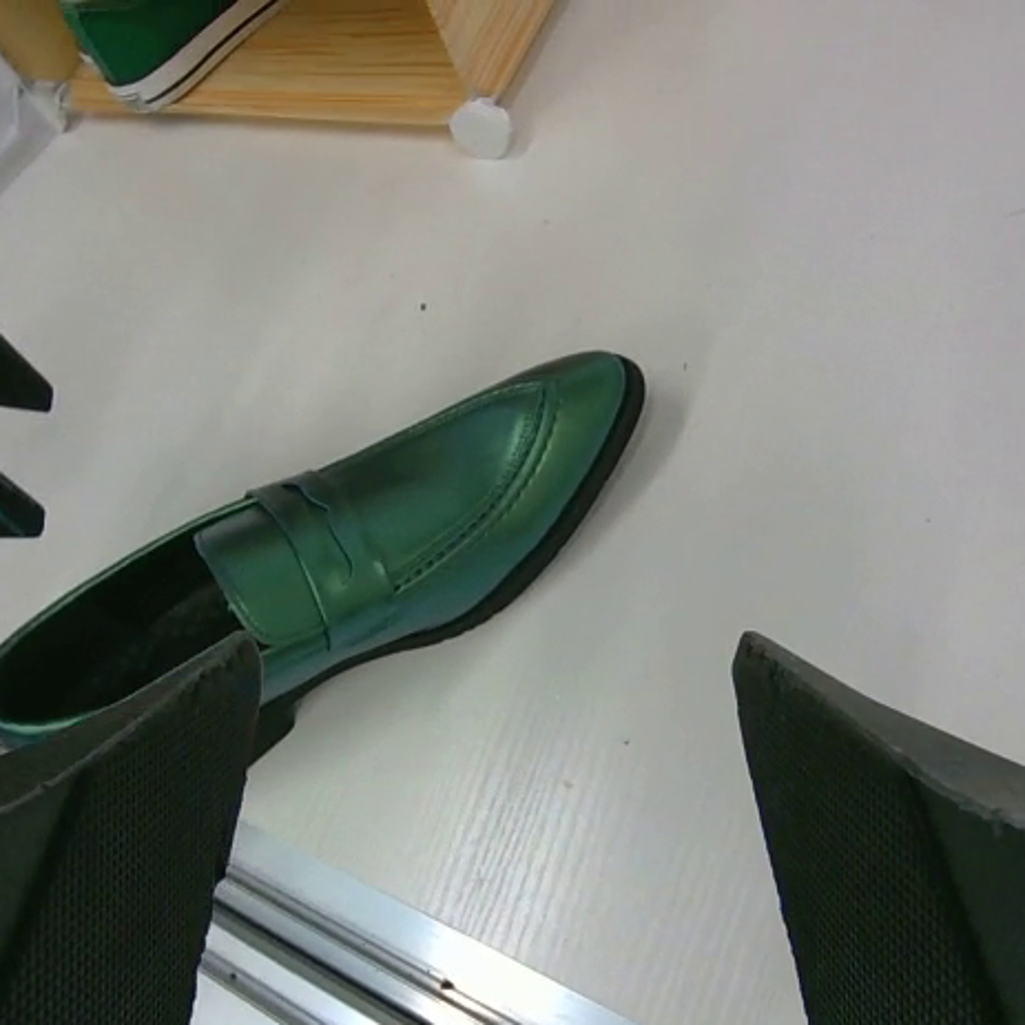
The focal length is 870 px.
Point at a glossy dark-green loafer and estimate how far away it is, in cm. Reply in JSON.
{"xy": [386, 552], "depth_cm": 33.6}
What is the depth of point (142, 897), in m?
0.101
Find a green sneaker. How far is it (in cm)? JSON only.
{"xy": [149, 45], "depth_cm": 59.1}
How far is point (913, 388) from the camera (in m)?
0.365
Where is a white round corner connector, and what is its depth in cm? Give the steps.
Position in the image: (479, 122)
Endpoints: (481, 98), (481, 158)
Size in pixels = 158 - 98 = 60 px
True size ≈ 3.2 cm
Depth = focal length · true size / size in pixels = 870 · 3.2 / 60 = 46.4 cm
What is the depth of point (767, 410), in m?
0.383
